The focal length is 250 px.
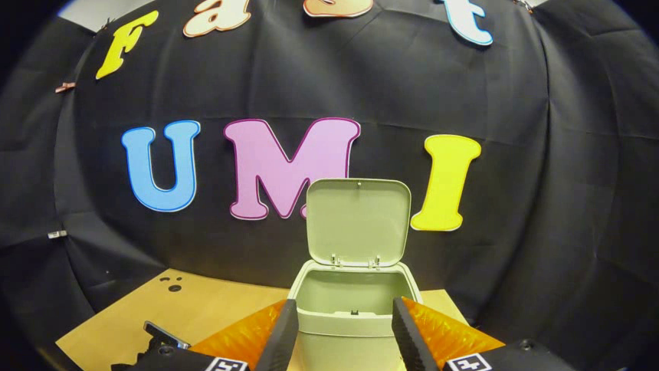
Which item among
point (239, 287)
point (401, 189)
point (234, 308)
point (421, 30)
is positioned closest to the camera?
point (401, 189)

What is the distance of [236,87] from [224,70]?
74mm

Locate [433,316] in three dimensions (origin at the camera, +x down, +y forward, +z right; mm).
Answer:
(80, 107, 56)

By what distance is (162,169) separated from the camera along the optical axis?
0.609 m

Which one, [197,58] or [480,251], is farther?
[480,251]

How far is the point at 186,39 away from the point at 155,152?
403 millimetres

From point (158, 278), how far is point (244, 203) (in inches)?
22.86

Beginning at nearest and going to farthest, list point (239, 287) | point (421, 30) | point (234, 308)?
point (421, 30), point (234, 308), point (239, 287)

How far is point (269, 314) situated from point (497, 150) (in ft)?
2.214

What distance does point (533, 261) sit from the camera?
51.0cm

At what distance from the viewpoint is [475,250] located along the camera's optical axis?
62.9 cm

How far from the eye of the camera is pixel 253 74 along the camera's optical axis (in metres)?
0.549

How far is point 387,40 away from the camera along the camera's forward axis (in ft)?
1.683

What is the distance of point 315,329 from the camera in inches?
11.06

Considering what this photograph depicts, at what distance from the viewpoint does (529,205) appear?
0.570 meters

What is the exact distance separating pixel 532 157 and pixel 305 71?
682 millimetres

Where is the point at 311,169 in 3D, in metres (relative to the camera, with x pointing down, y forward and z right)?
(-0.043, 0.594, -0.043)

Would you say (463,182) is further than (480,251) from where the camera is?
No

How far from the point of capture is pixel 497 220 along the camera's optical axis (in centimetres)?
59.6

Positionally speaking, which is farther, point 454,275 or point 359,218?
point 454,275

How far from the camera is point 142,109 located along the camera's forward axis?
1.847 feet

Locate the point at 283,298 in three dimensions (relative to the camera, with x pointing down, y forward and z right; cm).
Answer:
(40.7, 70.5, -15.0)

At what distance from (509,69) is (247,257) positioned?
1.016 meters
